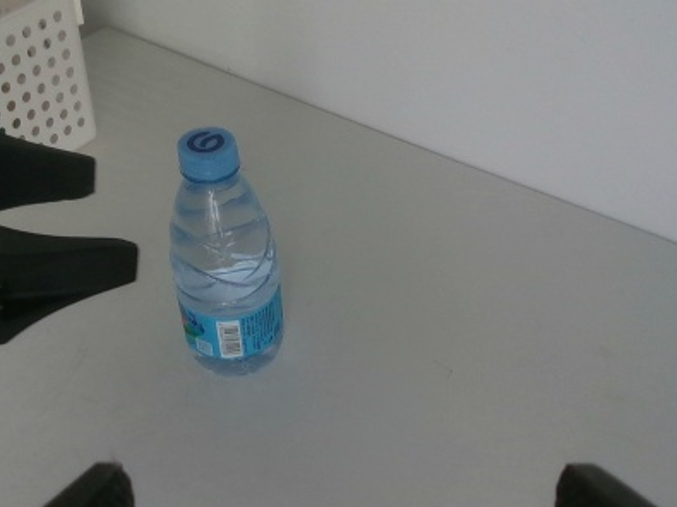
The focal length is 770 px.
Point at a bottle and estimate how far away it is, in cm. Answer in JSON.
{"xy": [223, 240], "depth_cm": 43.4}
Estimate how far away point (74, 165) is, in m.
0.399
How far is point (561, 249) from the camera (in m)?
0.604
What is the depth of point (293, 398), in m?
0.507
